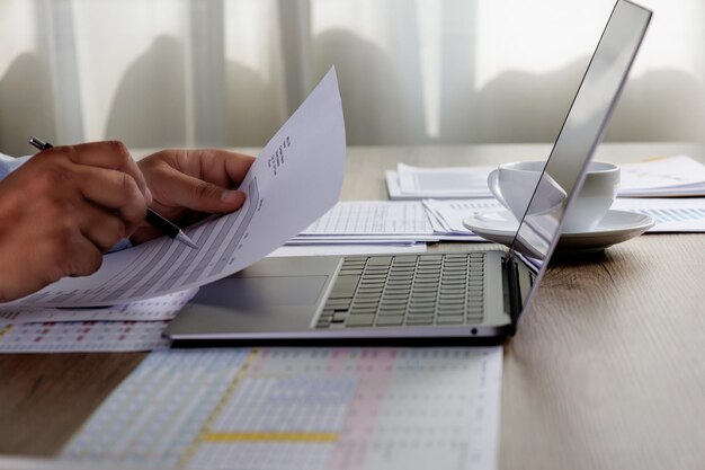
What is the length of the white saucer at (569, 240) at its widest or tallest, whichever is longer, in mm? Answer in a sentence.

The real-world length of the white saucer at (569, 240) comes to approximately 145 mm.

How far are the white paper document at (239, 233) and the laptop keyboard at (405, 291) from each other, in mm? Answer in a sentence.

Measured point to point, the white paper document at (239, 233) and the laptop keyboard at (405, 291) are 140 mm apart.

